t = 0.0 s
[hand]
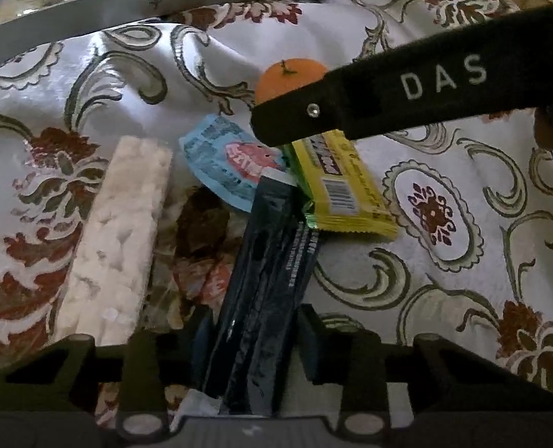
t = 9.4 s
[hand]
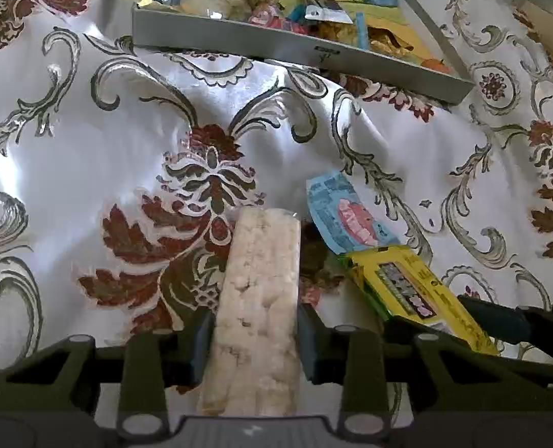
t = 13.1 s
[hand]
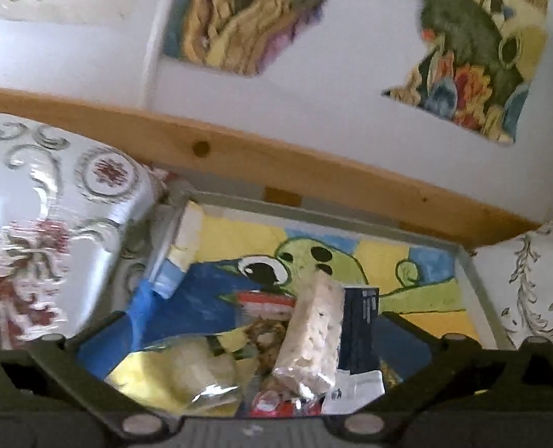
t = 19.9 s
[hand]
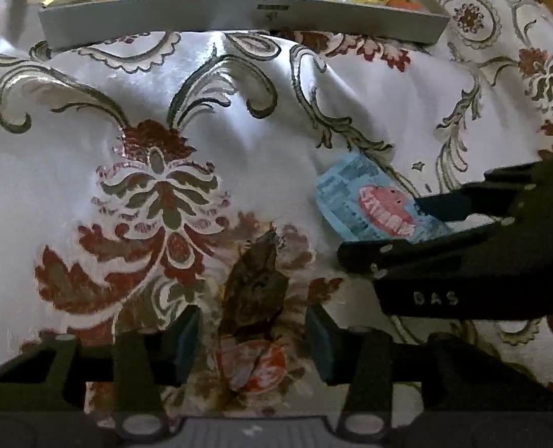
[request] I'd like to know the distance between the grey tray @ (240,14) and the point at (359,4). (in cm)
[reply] Around 9.7 cm.
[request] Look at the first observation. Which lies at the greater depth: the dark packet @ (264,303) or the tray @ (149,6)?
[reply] The tray.
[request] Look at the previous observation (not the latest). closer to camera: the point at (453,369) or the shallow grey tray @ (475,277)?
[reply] The point at (453,369).
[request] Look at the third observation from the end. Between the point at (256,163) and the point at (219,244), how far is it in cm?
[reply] Around 7.4 cm.
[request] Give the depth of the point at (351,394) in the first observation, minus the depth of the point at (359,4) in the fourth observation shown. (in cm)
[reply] -19.2 cm.
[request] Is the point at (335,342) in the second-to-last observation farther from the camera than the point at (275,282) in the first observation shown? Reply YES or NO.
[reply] YES.
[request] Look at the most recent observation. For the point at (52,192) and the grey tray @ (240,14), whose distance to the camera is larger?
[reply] The grey tray @ (240,14).
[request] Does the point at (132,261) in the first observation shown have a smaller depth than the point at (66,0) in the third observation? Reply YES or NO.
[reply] YES.
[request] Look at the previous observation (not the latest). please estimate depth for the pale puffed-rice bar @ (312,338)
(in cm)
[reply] Around 26.4 cm.
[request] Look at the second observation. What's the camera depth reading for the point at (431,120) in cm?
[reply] Around 30.7 cm.
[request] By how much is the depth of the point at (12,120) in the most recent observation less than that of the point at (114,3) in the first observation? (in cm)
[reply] 6.6 cm.
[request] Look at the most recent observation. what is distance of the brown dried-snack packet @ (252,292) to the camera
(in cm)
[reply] Around 16.1 cm.
